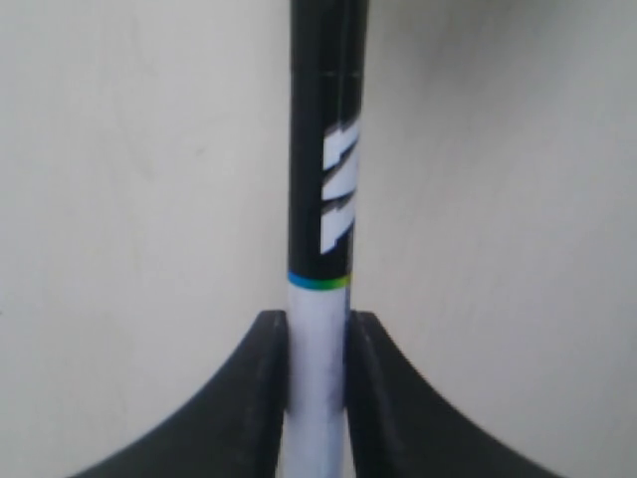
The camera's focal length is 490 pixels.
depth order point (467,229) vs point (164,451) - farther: point (467,229)
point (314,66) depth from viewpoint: 8.3 cm
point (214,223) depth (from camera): 16.5 cm
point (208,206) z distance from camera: 16.3 cm
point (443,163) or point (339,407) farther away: point (443,163)
